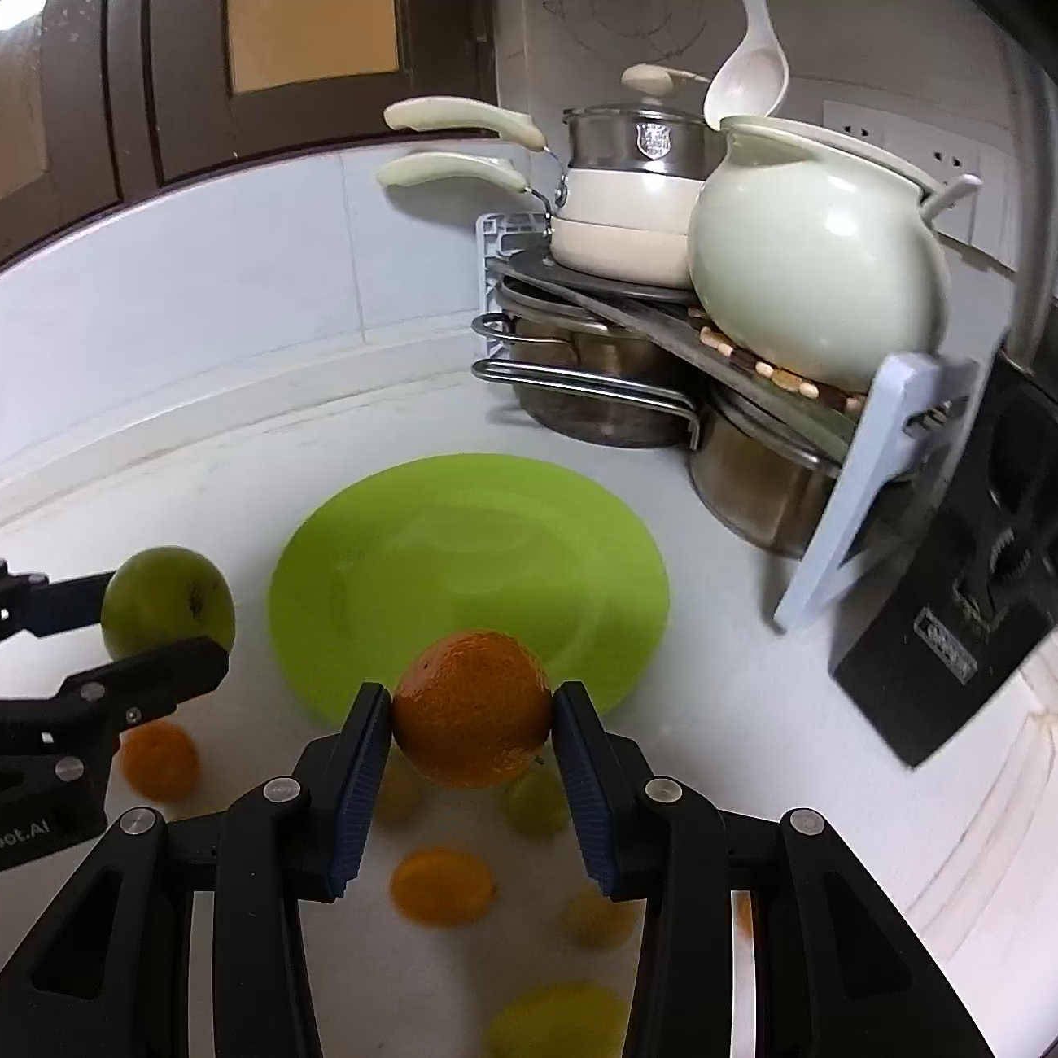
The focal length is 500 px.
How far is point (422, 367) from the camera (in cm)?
49.1
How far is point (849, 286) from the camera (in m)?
0.145
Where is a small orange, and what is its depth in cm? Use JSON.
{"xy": [159, 754], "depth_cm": 18.2}
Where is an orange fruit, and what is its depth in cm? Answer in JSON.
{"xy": [470, 706], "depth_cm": 10.6}
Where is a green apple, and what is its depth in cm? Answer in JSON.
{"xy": [168, 596], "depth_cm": 13.3}
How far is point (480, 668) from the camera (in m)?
0.111
